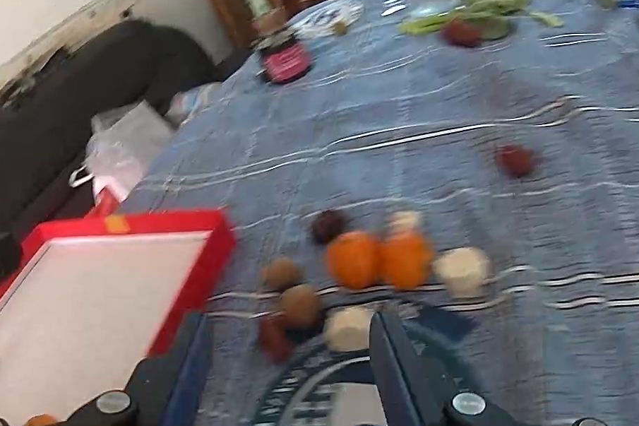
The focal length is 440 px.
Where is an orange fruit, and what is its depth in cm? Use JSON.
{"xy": [354, 254], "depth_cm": 23.5}
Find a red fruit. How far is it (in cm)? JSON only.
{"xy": [514, 159], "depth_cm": 25.3}
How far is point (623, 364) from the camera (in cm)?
14.3
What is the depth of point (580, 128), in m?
0.25
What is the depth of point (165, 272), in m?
0.33
